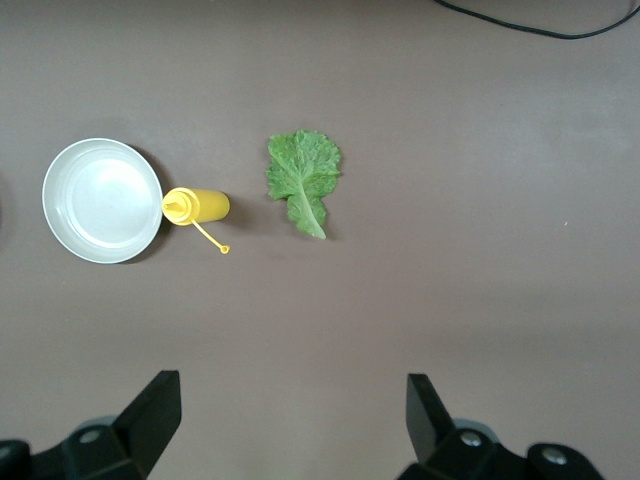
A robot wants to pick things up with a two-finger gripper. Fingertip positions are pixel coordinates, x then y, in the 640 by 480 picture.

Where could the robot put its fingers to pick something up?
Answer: [[183, 174], [191, 242]]

